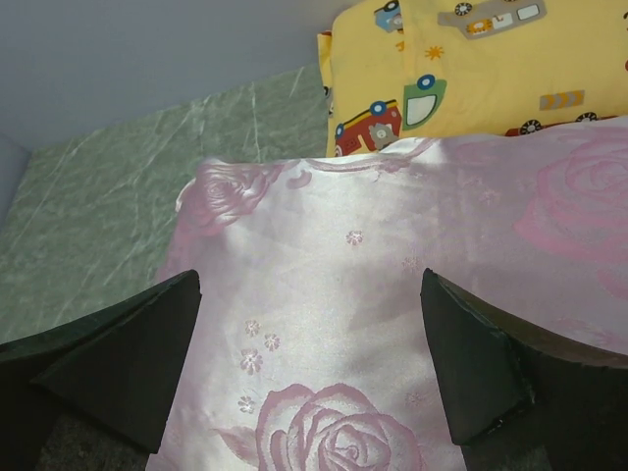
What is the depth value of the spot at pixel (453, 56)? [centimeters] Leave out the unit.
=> 40.5
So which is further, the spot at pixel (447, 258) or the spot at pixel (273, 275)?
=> spot at pixel (273, 275)
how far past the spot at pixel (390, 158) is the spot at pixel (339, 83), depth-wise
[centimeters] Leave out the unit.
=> 20.0
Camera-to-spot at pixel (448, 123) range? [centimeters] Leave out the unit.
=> 39.9
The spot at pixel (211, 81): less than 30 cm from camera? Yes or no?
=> No.
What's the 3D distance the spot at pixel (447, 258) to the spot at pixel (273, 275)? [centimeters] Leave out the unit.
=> 11.5
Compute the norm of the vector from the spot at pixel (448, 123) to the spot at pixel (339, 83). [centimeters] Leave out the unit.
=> 15.2
